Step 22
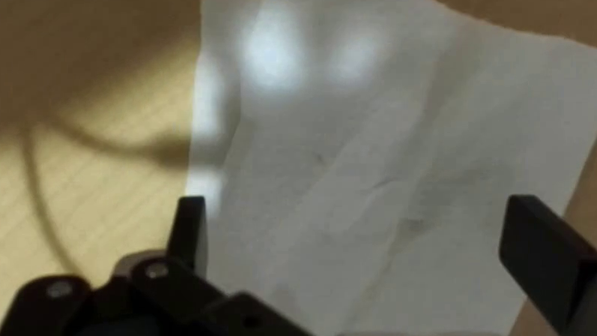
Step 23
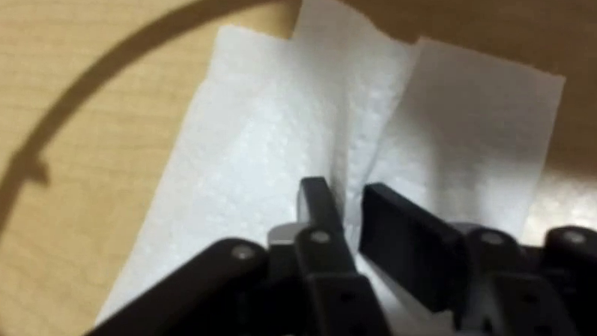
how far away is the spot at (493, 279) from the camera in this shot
10.5 cm
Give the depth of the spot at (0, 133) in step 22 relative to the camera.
22.7 cm
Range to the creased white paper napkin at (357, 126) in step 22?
20.5 cm
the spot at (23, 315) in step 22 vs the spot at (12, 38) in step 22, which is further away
The spot at (12, 38) in step 22
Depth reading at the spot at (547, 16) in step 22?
18.7 cm
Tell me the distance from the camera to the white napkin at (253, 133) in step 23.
18.9 cm
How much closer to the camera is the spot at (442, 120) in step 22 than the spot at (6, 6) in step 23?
3.2 cm
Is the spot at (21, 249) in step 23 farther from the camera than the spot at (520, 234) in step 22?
Yes
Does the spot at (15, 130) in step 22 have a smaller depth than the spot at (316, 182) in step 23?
No
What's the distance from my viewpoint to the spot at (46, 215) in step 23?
20.9 cm
